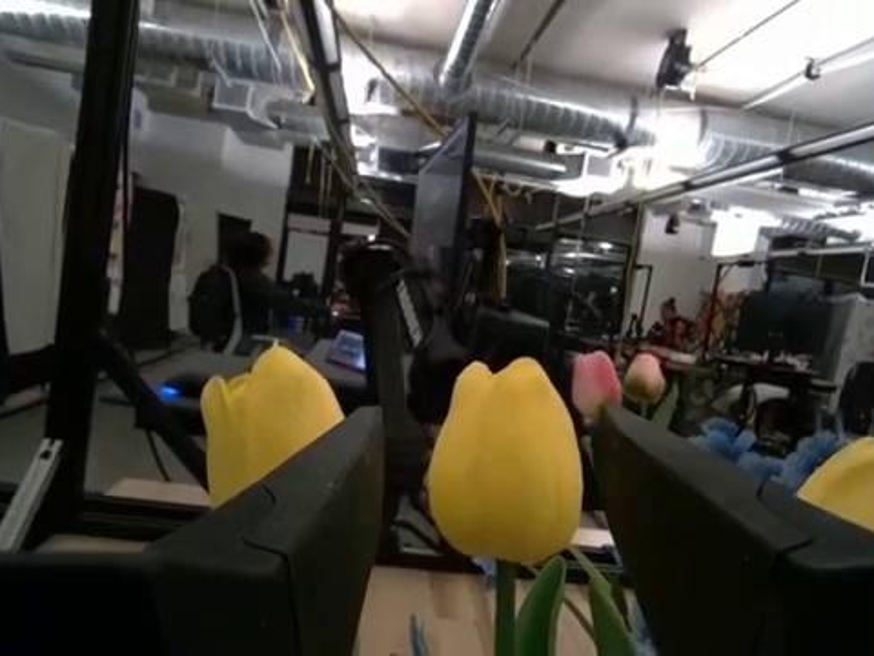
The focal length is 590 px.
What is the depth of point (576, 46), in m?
3.839
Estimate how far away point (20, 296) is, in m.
3.399
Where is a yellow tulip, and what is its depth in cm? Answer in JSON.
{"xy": [503, 481], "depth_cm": 12.9}
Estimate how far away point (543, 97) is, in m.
4.165
